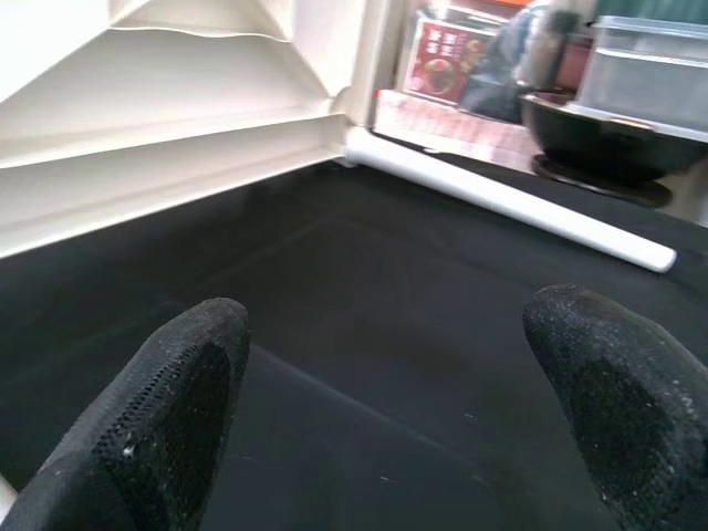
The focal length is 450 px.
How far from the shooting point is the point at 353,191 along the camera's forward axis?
483mm

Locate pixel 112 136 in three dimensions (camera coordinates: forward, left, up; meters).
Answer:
(0.315, 0.168, 0.084)

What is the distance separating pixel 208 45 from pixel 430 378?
290 millimetres

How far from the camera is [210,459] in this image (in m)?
0.076

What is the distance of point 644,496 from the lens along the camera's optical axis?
65mm

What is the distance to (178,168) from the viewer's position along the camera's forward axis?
0.375 metres

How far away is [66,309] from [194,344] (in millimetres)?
237

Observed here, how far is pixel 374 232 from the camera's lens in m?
0.411

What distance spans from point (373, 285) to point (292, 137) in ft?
0.730

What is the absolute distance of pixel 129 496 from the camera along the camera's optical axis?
59 mm

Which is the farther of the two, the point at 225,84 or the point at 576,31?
the point at 576,31

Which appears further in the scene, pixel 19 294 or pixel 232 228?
pixel 232 228

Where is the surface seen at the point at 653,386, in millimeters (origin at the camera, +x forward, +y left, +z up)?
(65, -43, -19)

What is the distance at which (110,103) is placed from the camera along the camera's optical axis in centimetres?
30.1

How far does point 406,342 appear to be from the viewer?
286 mm

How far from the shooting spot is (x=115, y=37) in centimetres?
28.4

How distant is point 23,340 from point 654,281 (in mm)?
472

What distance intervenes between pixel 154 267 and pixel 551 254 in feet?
1.108

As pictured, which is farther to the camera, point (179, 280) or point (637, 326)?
point (179, 280)

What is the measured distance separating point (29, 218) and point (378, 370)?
24.1cm

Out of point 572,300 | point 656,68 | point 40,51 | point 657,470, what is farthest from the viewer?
point 656,68

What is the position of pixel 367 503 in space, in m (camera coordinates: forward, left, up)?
(0.189, -0.006, -0.103)

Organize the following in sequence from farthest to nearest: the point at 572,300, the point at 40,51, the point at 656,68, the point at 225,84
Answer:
the point at 656,68 > the point at 225,84 > the point at 40,51 > the point at 572,300
